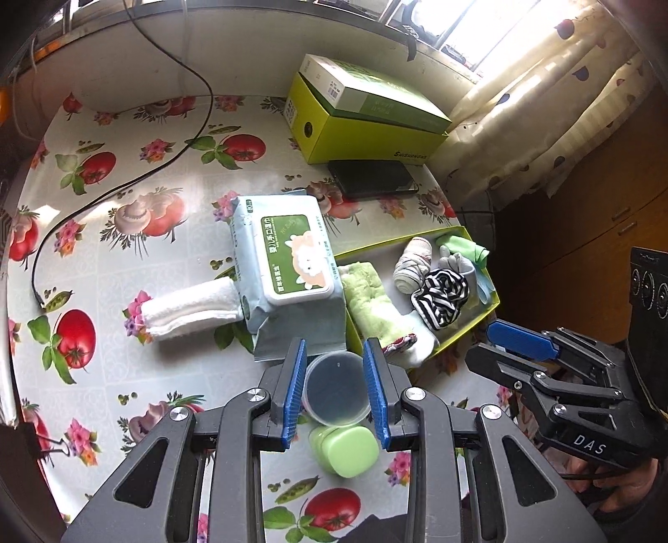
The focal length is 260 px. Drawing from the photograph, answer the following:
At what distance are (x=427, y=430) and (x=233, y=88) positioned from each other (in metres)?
0.530

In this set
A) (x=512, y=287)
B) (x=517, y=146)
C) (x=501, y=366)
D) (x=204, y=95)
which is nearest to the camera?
(x=501, y=366)

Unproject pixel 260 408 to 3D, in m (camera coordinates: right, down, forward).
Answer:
(-0.024, 0.042, 0.075)

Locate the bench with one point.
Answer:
(138,233)

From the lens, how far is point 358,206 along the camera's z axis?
37.3 centimetres

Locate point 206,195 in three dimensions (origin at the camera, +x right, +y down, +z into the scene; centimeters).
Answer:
(-16.3, -10.9, 29.1)

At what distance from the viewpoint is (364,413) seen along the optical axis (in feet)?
0.689

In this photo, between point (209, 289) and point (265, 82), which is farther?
point (265, 82)

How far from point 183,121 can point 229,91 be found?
0.108 metres

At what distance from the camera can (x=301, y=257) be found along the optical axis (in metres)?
0.233

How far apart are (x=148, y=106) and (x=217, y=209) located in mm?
296

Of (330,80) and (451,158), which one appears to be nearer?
(330,80)

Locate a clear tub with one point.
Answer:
(336, 393)

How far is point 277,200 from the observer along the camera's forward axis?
0.255 metres

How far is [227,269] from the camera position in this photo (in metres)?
0.270

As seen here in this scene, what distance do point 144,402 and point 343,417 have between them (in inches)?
7.91

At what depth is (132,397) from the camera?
0.183 m

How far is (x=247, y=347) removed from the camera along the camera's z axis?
9.83 inches

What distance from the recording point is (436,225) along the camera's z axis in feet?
1.406
